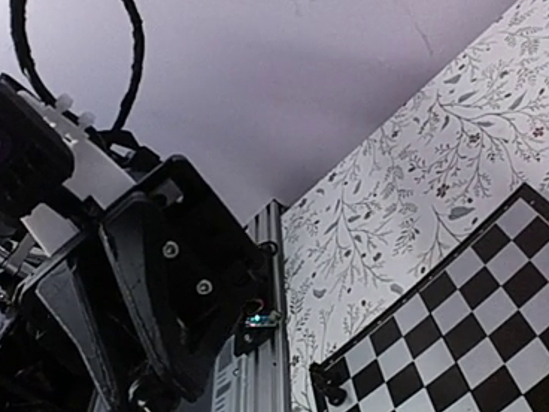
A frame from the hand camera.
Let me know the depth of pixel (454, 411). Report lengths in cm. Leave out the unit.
33.9

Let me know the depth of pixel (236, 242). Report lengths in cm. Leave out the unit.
22.4

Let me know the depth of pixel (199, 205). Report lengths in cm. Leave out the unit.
22.5

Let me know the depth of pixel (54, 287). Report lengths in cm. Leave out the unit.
18.2

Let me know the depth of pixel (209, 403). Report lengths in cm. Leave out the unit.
63.4

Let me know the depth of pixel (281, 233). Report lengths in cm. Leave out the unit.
79.3

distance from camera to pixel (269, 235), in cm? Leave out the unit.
82.2

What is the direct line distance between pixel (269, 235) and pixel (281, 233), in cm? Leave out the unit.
3.5

